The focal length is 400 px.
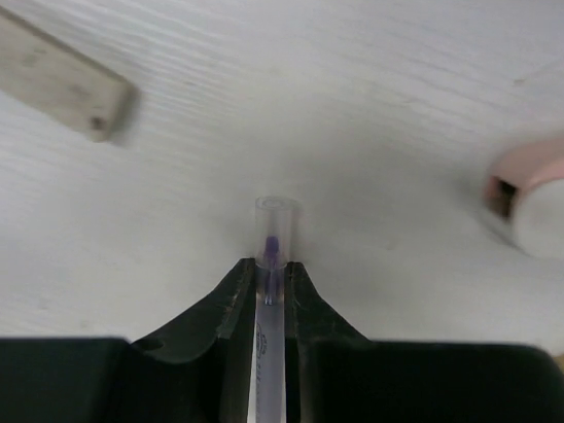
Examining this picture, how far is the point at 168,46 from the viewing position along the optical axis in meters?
0.123

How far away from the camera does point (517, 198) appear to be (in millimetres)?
117

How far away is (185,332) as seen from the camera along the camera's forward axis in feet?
0.266

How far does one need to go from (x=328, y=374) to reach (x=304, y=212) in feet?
0.361

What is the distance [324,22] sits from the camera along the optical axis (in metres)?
0.120

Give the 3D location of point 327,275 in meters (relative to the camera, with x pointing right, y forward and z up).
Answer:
(0.017, 0.152, -0.024)

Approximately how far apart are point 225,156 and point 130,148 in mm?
32

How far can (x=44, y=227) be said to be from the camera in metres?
0.145

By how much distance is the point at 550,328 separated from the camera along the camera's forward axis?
16.2 cm

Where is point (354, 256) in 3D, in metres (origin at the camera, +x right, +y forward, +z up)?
(0.027, 0.150, -0.017)

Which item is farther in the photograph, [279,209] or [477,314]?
[477,314]

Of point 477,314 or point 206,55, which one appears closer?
point 206,55

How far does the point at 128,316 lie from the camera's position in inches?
6.30

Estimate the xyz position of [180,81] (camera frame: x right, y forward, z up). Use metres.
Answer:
(-0.032, 0.126, 0.040)

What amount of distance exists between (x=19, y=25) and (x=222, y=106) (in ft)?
0.197

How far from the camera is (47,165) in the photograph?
0.136m

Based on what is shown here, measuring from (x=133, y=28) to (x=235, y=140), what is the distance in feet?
0.146

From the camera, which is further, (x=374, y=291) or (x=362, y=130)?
(x=374, y=291)

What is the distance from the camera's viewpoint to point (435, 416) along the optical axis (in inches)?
1.18

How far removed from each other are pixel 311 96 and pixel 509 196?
0.227 ft

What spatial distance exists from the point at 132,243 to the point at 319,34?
0.096 m
